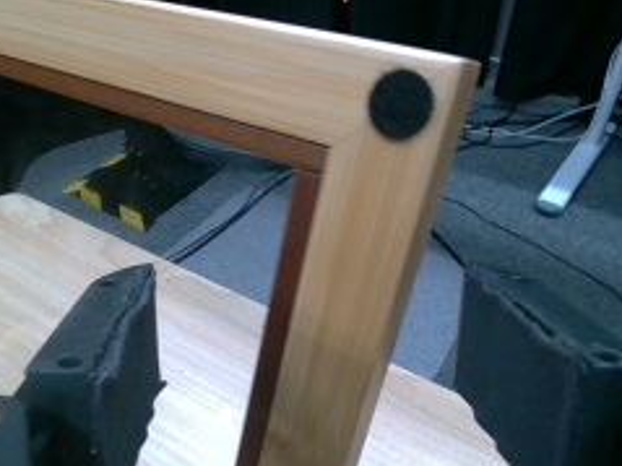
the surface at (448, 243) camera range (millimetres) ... 1430
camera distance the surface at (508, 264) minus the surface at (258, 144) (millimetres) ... 1274
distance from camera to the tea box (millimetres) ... Not visible.
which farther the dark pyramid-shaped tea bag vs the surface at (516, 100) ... Not in frame.
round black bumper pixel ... (402, 102)
